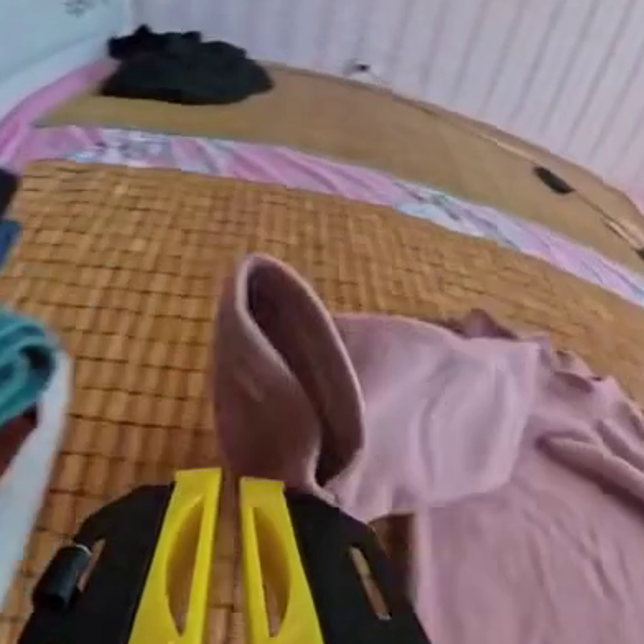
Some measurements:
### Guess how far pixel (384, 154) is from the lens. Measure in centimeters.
Roughly 120.6 cm.

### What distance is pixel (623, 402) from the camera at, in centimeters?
Roughly 67.6 cm.

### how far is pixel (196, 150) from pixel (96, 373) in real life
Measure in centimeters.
Roughly 65.5 cm.

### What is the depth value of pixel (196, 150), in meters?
Roughly 0.963 m.

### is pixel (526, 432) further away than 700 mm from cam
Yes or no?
No.

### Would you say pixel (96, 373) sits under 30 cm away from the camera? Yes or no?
No.

